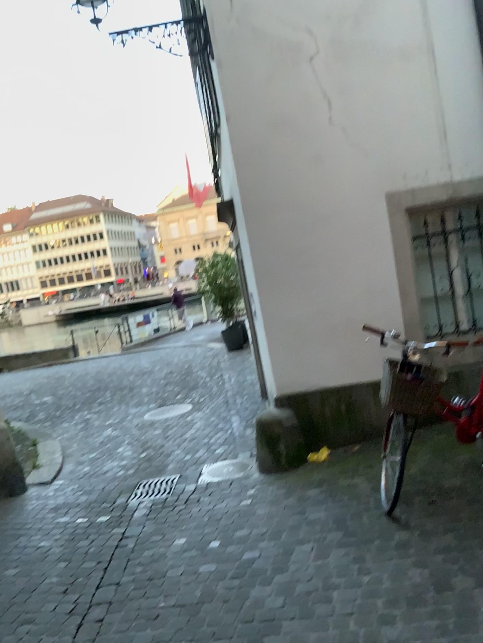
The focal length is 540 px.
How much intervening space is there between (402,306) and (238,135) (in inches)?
79.9

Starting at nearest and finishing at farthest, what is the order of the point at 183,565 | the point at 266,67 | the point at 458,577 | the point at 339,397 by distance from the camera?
the point at 458,577 → the point at 183,565 → the point at 266,67 → the point at 339,397

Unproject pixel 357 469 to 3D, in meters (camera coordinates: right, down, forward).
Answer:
(0.89, 1.19, 4.11)

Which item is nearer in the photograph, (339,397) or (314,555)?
(314,555)

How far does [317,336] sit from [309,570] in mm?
2285

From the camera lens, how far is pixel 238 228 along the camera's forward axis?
15.3ft

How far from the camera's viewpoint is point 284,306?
4.70m

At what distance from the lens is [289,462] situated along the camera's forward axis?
176 inches

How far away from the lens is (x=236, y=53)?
4.48 meters

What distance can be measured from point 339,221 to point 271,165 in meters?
0.75

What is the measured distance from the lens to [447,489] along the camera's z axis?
333 cm

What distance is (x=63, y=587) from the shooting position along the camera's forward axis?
124 inches

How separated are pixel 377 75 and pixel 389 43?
0.91 feet

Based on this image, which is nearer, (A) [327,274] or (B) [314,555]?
(B) [314,555]

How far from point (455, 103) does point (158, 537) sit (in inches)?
160

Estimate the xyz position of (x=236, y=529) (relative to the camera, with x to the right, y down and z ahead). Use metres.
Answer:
(-0.02, 1.39, 3.46)

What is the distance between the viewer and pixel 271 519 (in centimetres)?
350

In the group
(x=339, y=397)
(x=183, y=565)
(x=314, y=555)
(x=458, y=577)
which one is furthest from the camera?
(x=339, y=397)

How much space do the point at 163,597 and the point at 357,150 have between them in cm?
361

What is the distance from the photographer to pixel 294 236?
182 inches

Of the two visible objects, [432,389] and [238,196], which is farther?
[238,196]

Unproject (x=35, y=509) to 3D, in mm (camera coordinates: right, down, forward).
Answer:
(-1723, 1644, 4508)

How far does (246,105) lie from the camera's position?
4.53 meters
